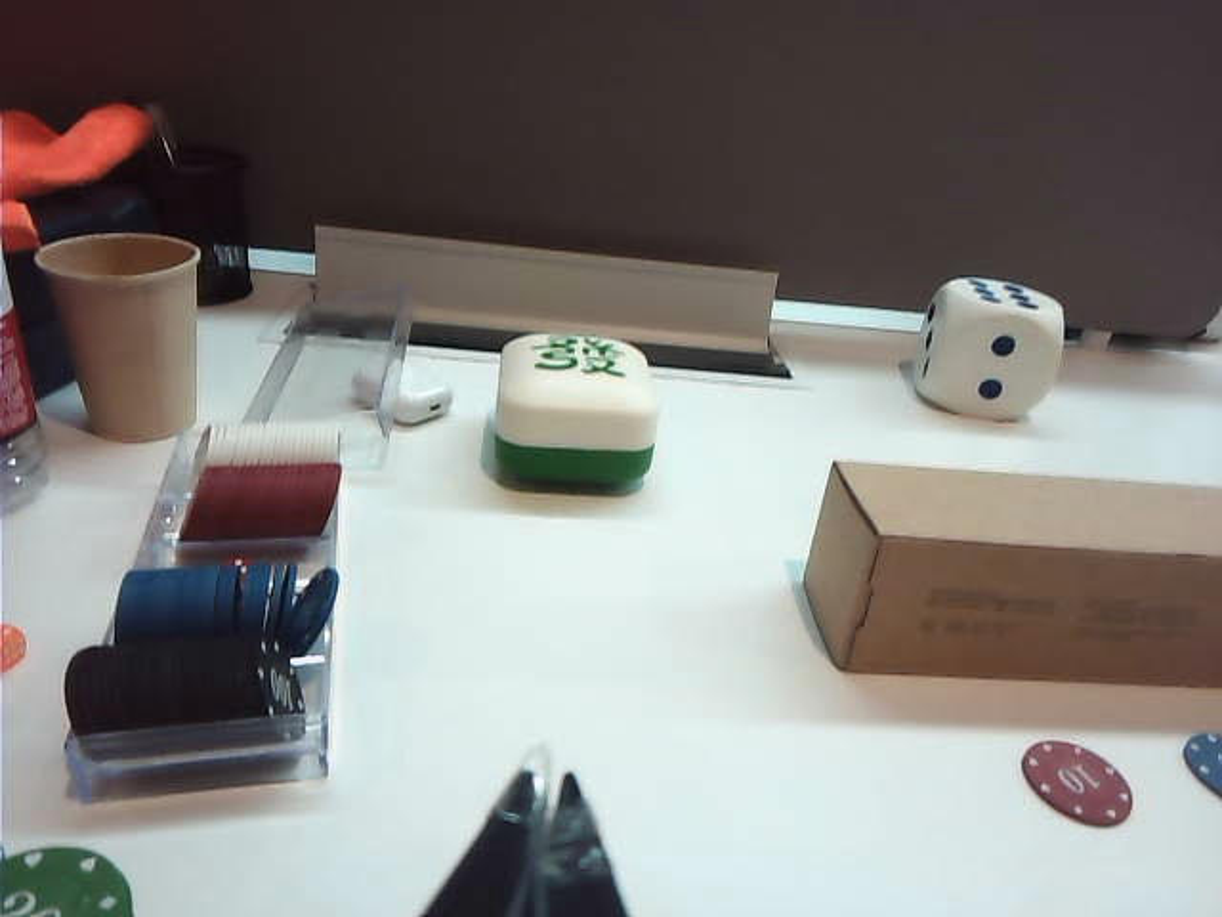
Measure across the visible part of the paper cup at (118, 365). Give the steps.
True size: about 11.0 cm
Endpoints: (118, 234), (118, 440)
Size in the image = 440 - 234 = 206 px
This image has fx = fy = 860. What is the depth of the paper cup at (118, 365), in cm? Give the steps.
Depth = focal length * true size / size in the image = 860 * 11.0 / 206 = 45.9 cm
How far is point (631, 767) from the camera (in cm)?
30.8
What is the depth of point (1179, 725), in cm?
36.0
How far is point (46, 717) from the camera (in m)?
0.299
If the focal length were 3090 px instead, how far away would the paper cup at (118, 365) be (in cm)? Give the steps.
Depth = focal length * true size / size in the image = 3090 * 11.0 / 206 = 165.0 cm
